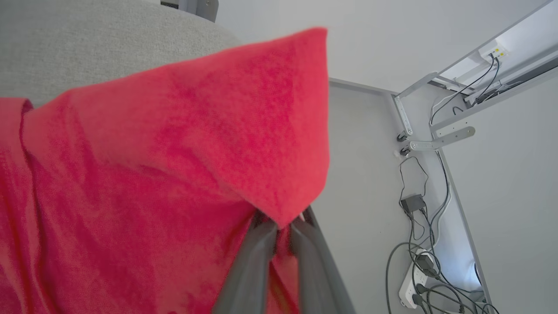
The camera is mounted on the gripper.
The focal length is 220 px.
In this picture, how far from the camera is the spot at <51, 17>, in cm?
22.6cm
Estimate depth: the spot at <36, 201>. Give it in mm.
132mm
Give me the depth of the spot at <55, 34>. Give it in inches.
8.7in
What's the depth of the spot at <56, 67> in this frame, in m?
0.206m
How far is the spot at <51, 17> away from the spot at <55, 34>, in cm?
2.8cm
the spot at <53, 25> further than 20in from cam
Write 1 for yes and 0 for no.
0
